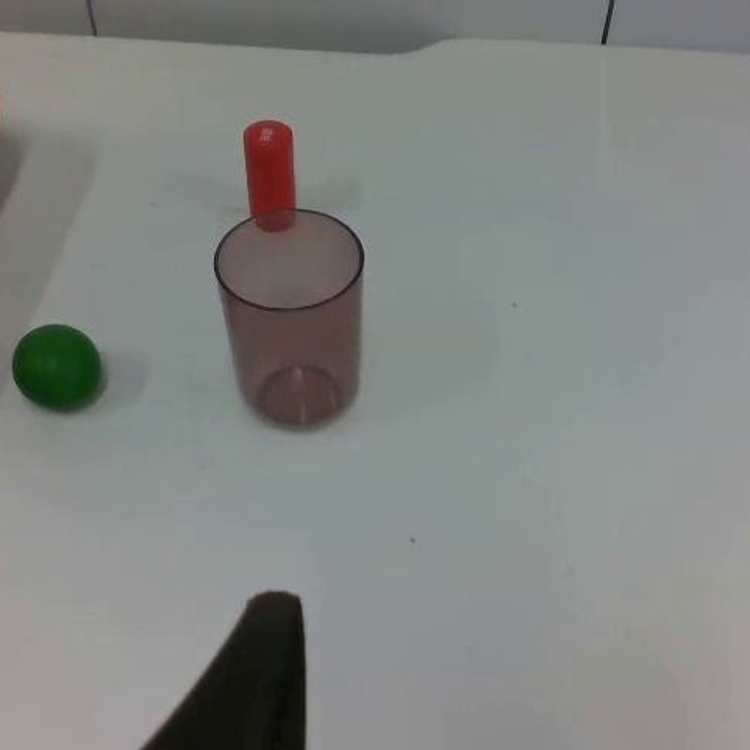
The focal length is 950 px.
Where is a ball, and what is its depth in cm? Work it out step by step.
Location: (58, 367)
Edges: (11, 368), (105, 368)
Span in pixels = 105 - 11 = 94 px
True span ~ 4.6 cm
Distance from the camera = focal length * true span / span in pixels = 950 * 4.6 / 94 = 46.5 cm
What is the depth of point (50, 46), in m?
0.743
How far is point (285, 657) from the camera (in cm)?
9.7
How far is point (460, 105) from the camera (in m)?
0.687
